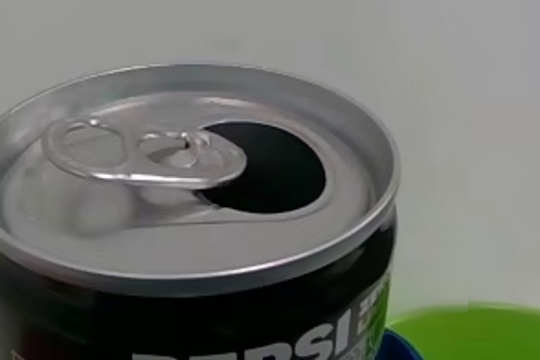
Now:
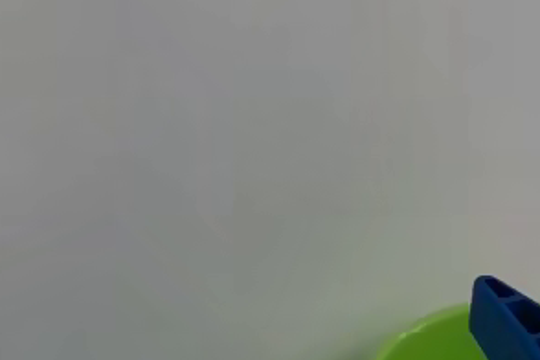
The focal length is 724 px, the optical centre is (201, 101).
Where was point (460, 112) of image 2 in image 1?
[433, 140]
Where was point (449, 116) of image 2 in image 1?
[423, 142]
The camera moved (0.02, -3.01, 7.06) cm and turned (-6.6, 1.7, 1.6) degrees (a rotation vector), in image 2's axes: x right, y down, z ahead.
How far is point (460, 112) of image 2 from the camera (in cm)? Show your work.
In image 1: (433, 140)
Lens distortion: small
With the camera's turn undone = (433, 140) rotated by (6.6, -1.7, -1.6) degrees = (410, 50)
Shift in y = 50 - 112 = -62 px
Pixels from centre = 50 - 101 = -51 px
Depth = (focal length × move down - pixels from centre × move ahead) / shift = (724 × (-3.01) - (-51) × 7.06) / (-62) = (-2179.24 - (-360.06)) / (-62) = -1819.18 / (-62) = 29.3 cm
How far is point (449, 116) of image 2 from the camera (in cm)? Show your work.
In image 1: (423, 142)
Lens distortion: small
With the camera's turn undone = (423, 142) rotated by (6.6, -1.7, -1.6) degrees = (400, 53)
Shift in y = 53 - 116 = -63 px
Pixels from centre = 53 - 101 = -48 px
Depth = (focal length × move down - pixels from centre × move ahead) / shift = (724 × (-3.01) - (-48) × 7.06) / (-63) = (-2179.24 - (-338.88)) / (-63) = -1840.36 / (-63) = 29.2 cm
